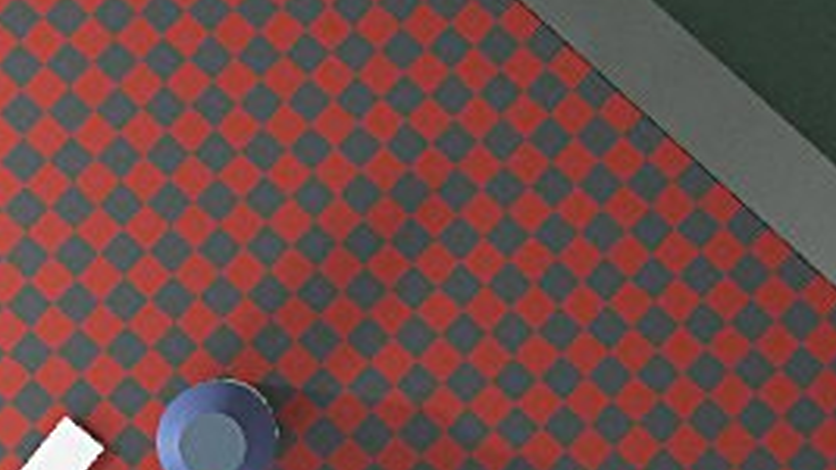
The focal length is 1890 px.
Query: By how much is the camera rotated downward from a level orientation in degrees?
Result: 85
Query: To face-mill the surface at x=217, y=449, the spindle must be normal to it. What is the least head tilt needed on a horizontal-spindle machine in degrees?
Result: 90
